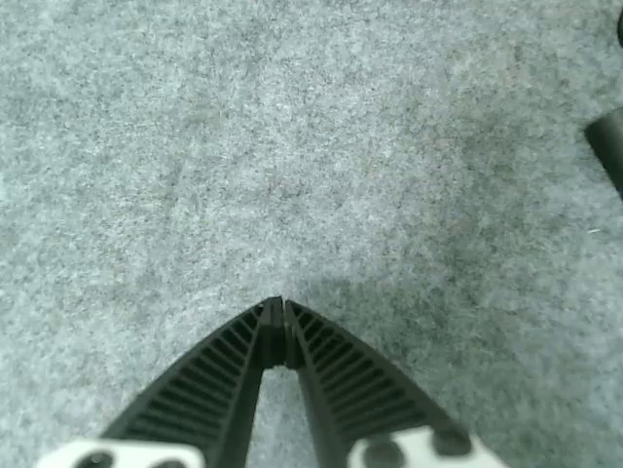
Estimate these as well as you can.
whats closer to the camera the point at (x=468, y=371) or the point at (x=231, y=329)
the point at (x=231, y=329)
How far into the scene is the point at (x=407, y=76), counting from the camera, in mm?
163 mm
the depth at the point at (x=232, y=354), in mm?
103 mm
